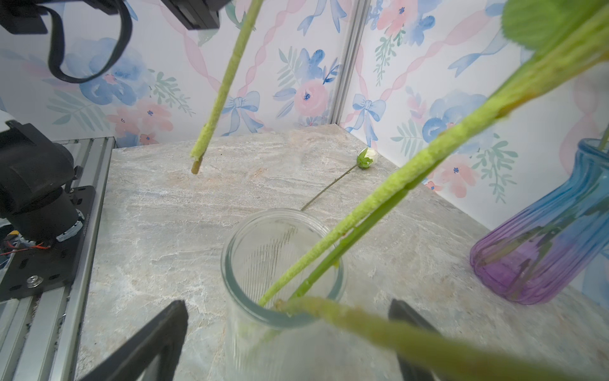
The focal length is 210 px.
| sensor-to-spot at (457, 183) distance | 20.8 inches. |
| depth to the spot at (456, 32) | 18.9 inches. |
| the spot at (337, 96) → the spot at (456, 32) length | 14.9 inches. |
